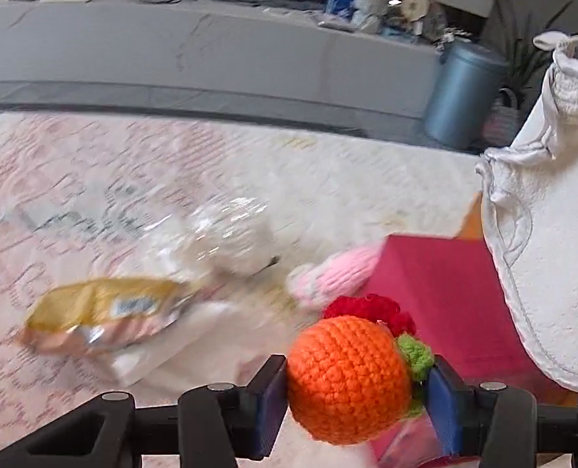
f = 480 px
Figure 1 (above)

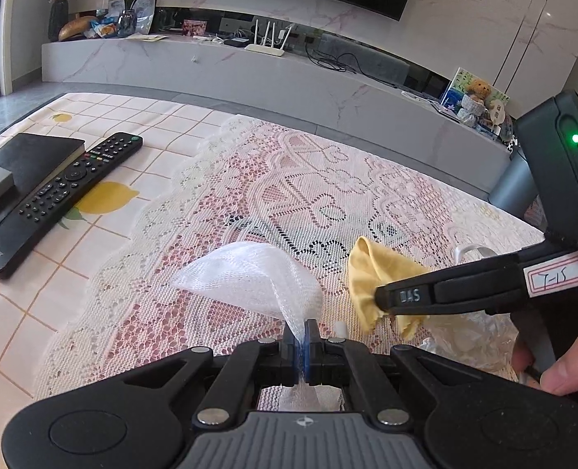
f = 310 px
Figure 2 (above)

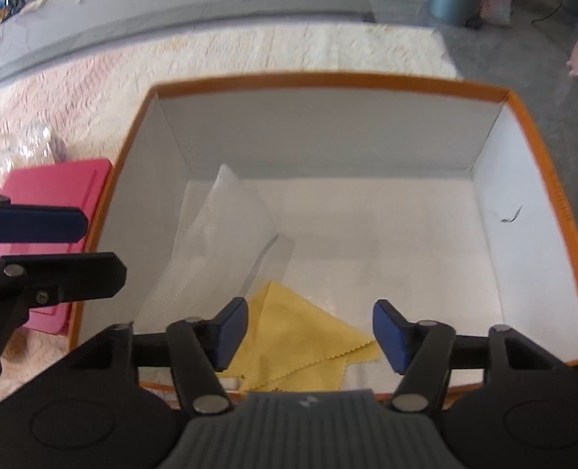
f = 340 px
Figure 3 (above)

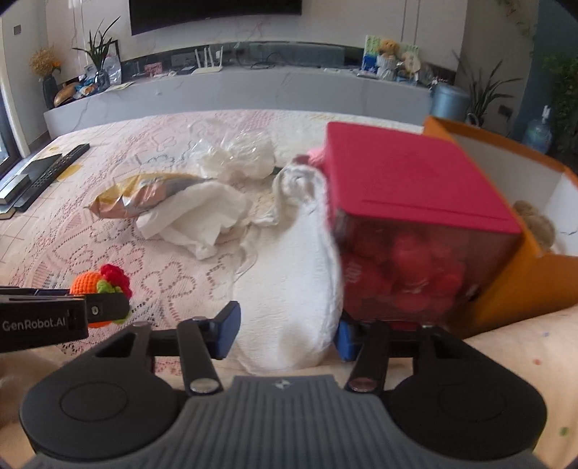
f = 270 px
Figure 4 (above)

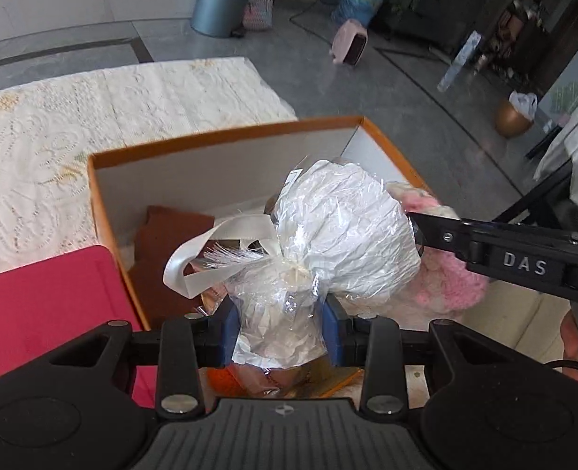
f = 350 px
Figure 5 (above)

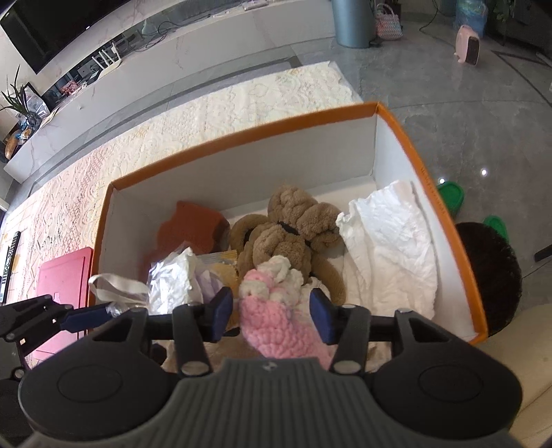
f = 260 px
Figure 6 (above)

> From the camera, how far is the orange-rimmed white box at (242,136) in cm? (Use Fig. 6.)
About 21.5 cm.
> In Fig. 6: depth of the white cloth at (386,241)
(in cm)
About 18.7 cm.
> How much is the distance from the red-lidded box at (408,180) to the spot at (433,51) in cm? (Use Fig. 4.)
About 196.1 cm.
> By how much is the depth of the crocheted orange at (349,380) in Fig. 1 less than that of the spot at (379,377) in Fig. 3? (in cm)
10.8 cm.
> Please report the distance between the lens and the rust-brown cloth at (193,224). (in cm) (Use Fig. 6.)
About 26.5 cm.
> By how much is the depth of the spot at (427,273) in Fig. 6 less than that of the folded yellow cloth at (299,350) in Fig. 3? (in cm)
7.8 cm.
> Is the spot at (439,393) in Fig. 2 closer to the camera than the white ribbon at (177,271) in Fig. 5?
Yes.
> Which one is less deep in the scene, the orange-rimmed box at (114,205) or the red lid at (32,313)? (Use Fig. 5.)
The red lid.
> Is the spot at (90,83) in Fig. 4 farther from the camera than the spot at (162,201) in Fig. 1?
Yes.
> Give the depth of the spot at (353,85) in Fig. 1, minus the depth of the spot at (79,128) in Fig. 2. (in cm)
145.1 cm.
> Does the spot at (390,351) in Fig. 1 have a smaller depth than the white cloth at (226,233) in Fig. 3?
Yes.
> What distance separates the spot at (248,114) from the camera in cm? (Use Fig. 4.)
About 50.8 cm.
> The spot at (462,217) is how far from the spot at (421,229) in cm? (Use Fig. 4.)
About 2.7 cm.
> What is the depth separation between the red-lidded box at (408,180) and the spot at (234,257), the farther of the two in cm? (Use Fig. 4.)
About 10.6 cm.
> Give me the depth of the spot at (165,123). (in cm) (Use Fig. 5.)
About 39.9 cm.
